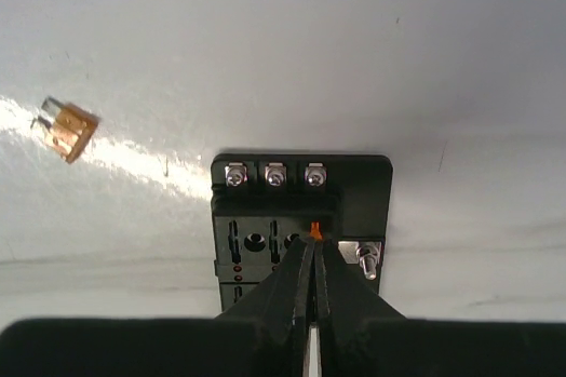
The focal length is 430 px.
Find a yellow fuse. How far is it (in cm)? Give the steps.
Location: (67, 125)
Edge pixels: (39, 114), (86, 142)
Span in pixels = sqrt((86 - 39)**2 + (142 - 114)**2) = 55 px
Actual span ~ 2.0 cm
Distance from the camera = focal length * actual span / span in pixels = 430 * 2.0 / 55 = 15.6 cm
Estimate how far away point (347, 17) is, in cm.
14.3
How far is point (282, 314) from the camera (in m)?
0.080
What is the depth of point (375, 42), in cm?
14.7
